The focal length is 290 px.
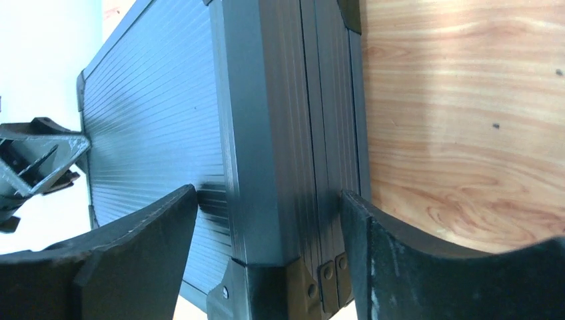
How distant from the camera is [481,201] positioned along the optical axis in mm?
141

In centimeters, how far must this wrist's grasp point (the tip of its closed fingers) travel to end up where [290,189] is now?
4.0

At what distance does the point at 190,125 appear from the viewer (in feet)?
0.492

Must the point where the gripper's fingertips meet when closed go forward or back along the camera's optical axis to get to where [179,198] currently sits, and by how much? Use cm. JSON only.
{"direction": "back", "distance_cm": 2.6}

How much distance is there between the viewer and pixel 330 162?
13.7 cm

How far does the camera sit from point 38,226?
2.091ft

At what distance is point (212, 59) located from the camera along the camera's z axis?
0.129 metres

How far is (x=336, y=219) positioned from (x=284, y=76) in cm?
7.2

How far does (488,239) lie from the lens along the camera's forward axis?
0.459 feet

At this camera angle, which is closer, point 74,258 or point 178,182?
point 74,258

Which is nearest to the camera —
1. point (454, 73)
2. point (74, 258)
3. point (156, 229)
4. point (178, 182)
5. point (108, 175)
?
point (74, 258)

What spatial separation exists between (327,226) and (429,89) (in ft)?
0.304

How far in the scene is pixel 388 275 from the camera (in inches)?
3.15

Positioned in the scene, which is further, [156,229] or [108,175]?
[108,175]

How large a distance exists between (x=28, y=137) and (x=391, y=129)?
0.373 meters

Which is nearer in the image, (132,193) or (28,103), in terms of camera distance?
(132,193)

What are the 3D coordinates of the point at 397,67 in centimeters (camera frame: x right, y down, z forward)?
(6.8, -5.2, 16.4)

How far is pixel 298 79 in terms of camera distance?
12.0 cm

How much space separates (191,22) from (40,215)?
724 mm

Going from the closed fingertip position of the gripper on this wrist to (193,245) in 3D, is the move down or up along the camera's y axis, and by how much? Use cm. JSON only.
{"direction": "down", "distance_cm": 3.0}

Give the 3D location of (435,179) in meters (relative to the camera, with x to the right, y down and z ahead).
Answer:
(0.085, 0.011, 0.155)

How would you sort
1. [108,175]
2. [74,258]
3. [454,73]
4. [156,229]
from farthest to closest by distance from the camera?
[108,175] > [454,73] > [156,229] > [74,258]

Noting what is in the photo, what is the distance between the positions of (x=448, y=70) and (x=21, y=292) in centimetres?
17.8

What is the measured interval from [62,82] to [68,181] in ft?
1.118

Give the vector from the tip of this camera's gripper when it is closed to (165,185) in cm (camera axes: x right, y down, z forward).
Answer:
(-6.5, -0.1, 2.9)

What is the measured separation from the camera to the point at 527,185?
0.128 metres

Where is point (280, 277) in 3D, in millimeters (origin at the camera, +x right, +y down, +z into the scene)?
(0, 45, 108)
